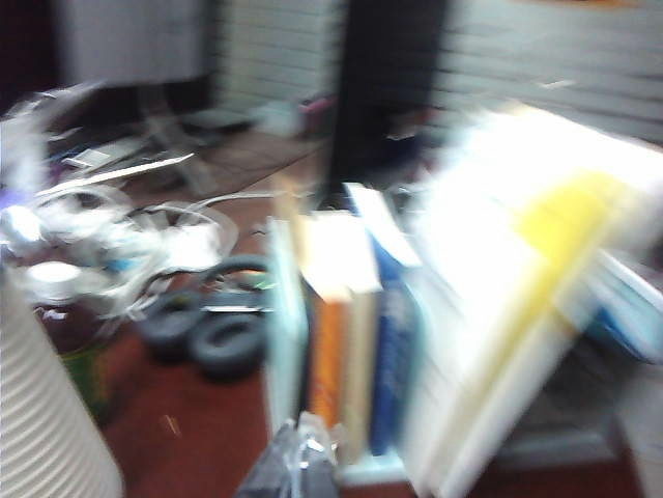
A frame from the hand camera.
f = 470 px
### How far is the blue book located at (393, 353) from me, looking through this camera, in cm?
approximately 40.7 centimeters

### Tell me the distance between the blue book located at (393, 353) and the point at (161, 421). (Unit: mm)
approximately 264 millimeters

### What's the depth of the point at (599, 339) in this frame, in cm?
approximately 43.4 centimeters

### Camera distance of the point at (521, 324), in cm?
approximately 34.9 centimeters

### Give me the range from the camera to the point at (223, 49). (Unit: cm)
approximately 122.0 centimeters

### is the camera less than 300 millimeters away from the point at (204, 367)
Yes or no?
no

